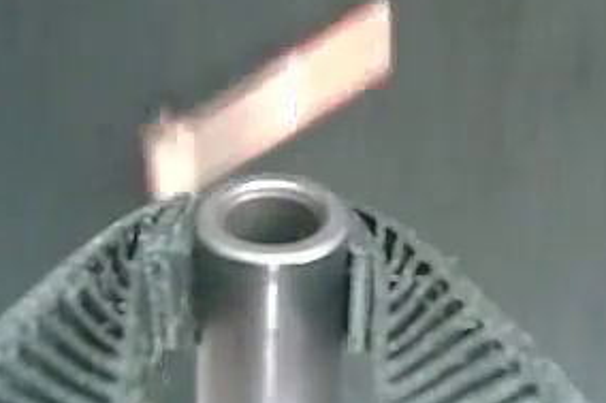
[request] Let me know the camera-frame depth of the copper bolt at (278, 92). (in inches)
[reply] about 10.9 in
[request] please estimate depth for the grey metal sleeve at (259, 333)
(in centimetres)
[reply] about 11.3 cm
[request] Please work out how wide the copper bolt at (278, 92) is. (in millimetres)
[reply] about 21 mm
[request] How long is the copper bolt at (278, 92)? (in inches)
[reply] about 3.2 in
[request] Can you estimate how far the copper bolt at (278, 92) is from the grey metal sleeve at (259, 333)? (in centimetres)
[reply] about 16.6 cm
